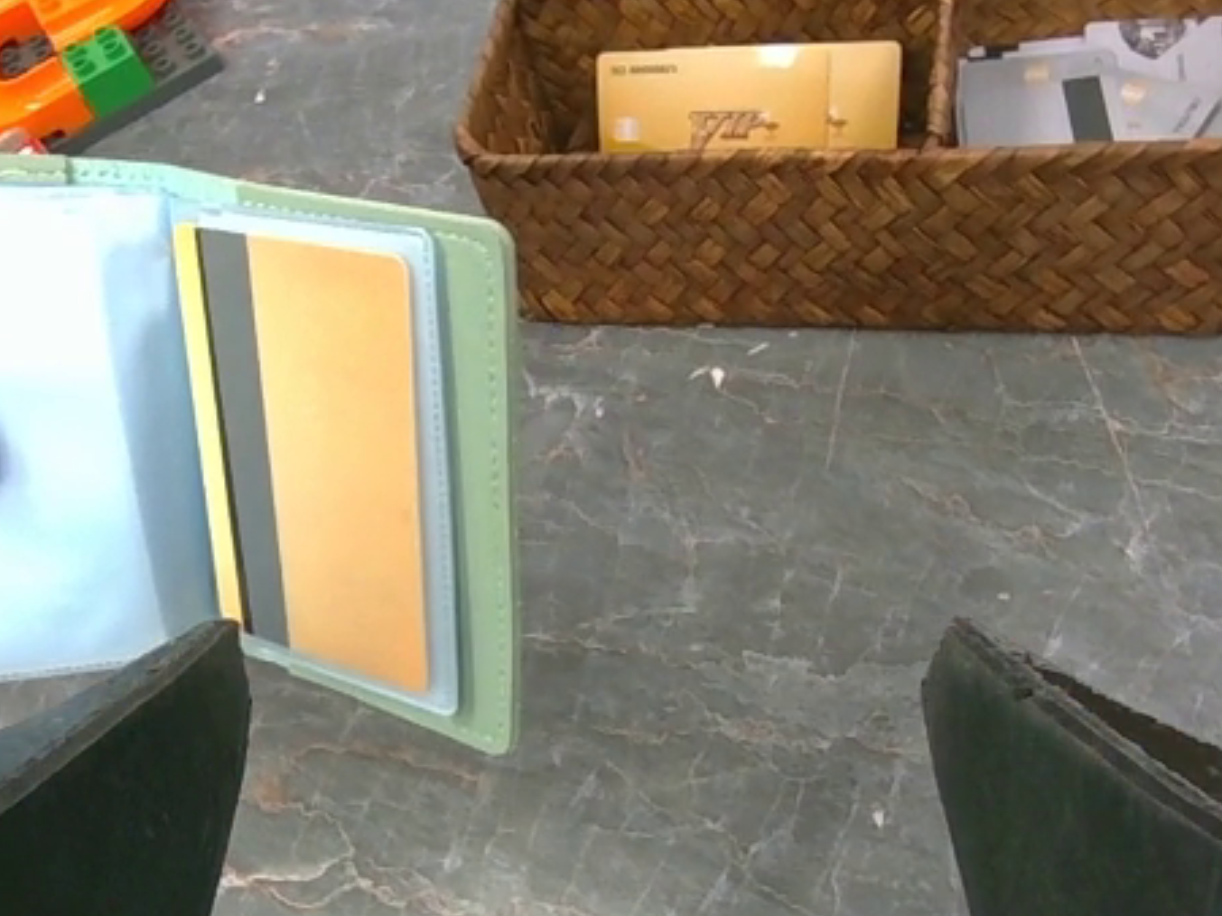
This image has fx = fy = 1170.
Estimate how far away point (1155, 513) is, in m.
0.342
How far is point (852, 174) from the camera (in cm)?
34.0
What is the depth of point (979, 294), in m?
0.368
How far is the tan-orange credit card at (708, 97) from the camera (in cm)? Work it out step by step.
Actual span ~ 10.8 cm
Edge pixels: (600, 100), (898, 94)
Span in the image = sqrt((898 - 600)**2 + (100 - 94)**2) = 298 px
Depth = focal length * actual span / span in the image = 1170 * 10.8 / 298 = 42.4 cm
